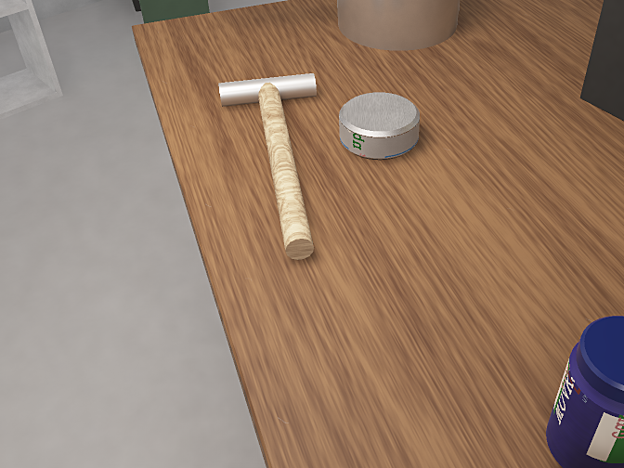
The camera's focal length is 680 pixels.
the hammer at pixel (279,149) depth from viewpoint (inches): 26.8
measured distance the can at pixel (379,125) to the jar at pixel (614,395) (inches): 15.3
estimated depth of the can at pixel (379,125) (inches): 27.1
3D dist pixel (619,0) to the hammer at pixel (279,149) (inches): 13.1
